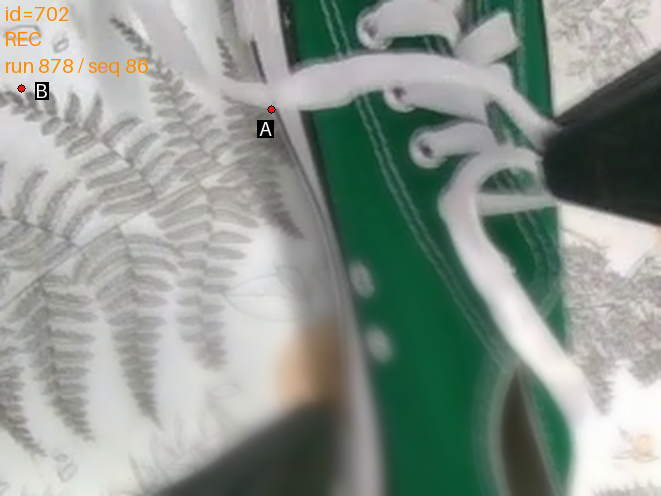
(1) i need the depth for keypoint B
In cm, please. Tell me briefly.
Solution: It's 28.1 centimetres away.
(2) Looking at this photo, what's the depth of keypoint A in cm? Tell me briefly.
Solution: 29.6 centimetres from the camera.
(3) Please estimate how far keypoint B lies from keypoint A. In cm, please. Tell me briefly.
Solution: Roughly 6.4 centimetres.
